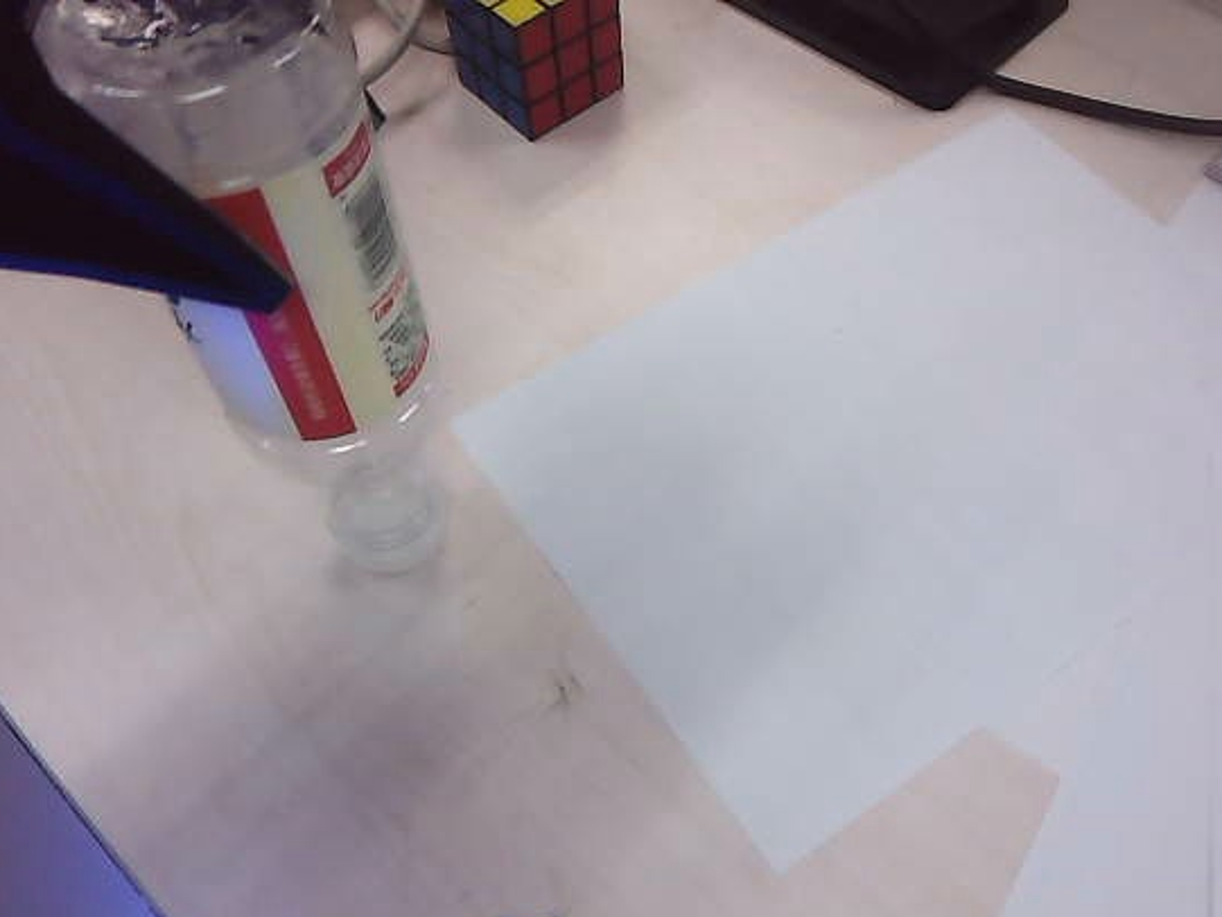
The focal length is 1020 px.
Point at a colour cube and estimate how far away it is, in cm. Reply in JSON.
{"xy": [540, 57], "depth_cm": 44.9}
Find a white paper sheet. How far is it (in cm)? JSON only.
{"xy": [850, 491], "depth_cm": 38.2}
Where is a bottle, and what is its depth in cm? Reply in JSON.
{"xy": [238, 95], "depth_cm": 20.6}
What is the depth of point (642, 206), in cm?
45.7
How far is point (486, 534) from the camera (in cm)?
38.1
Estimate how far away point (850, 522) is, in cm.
37.6
